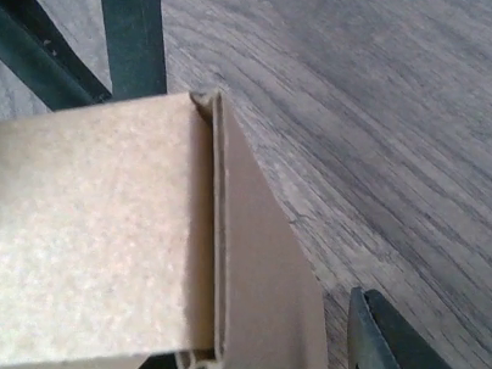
State the gripper-frame displacement from the fingertips to the box located at x=94, y=239. [centimeters]
Left by 2.4 cm, up by 3.8 cm and back by 2.6 cm.

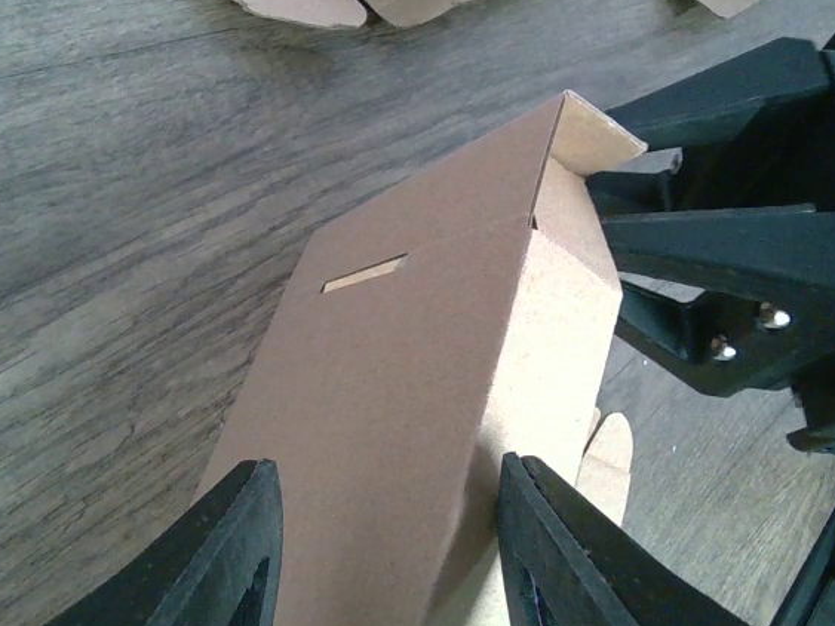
State the gripper-frame displacement from the fingertips to the paper box located at x=436, y=340. [centimeters]
Right by 1.0 cm, up by 1.2 cm and forward by 2.8 cm.

